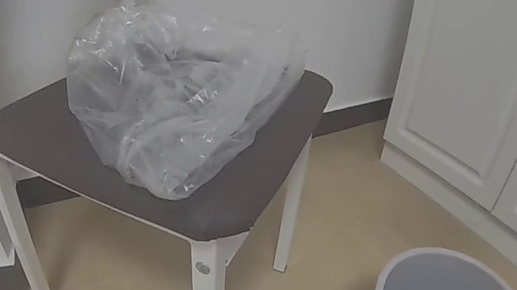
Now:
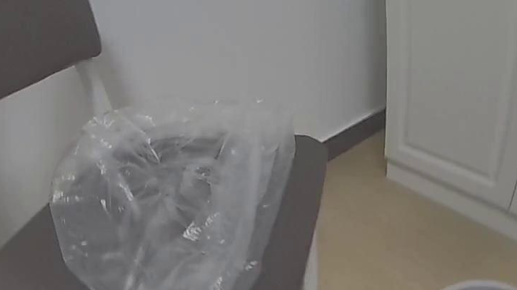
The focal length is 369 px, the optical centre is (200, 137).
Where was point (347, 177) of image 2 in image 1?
[342, 151]
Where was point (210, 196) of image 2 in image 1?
[217, 83]
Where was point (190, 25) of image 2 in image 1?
out of view
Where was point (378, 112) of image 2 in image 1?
[386, 98]
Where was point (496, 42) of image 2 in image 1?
[513, 44]
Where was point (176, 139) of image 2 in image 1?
[192, 48]
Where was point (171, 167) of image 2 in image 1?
[183, 63]
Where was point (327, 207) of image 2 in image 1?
[317, 172]
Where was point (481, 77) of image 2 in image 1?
[492, 76]
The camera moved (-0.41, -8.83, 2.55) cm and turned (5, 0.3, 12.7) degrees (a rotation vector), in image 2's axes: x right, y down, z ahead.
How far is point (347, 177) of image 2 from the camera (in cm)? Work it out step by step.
In image 1: (342, 151)
Lens distortion: too large to triangulate
Estimated depth ≈ 115.2 cm
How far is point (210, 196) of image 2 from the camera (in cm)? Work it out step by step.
In image 1: (217, 83)
Lens distortion: small
Without the rotation = (217, 83) rotated by (-5, -0.3, -12.7) degrees = (206, 113)
Shift in y = 113 − 196 = -83 px
Pixels from centre = 113 − 137 = -24 px
Depth = (focal length × move down − pixels from centre × move ahead) / shift = (369 × (-8.83) − (-24) × 2.55) / (-83) = (-3258.27 − (-61.2)) / (-83) = -3197.07 / (-83) = 38.5 cm
